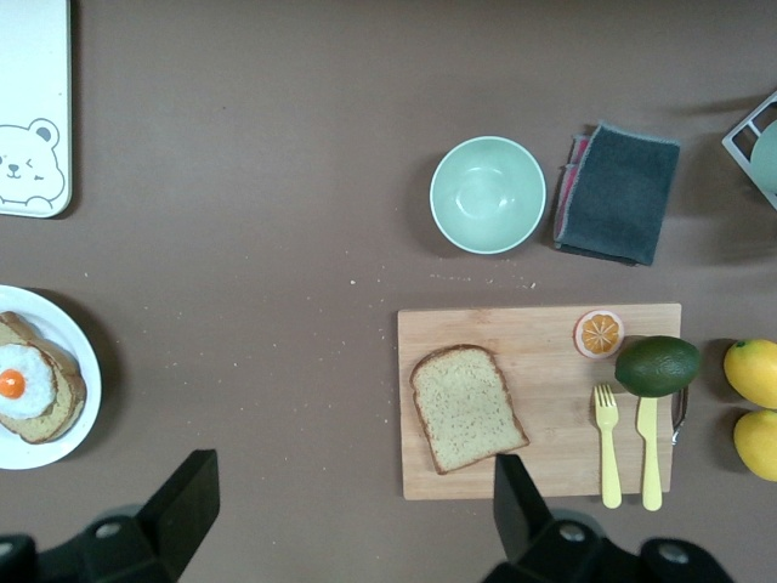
Compute the x-y correction (end-effector frame, no approach) needed to point the gripper at the blue bowl @ (487, 194).
right: 12.1 centimeters / up: 12.7 centimeters
Question for the scene: gripper goes 20 centimeters ahead in its facing direction — is the cutting board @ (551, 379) still beyond it?
yes
How far does the arm still need to advance before the fingertips are even with the blue bowl @ (487, 194)?
around 37.7 centimeters
Left of the end effector or right of it, where's the cutting board?
right
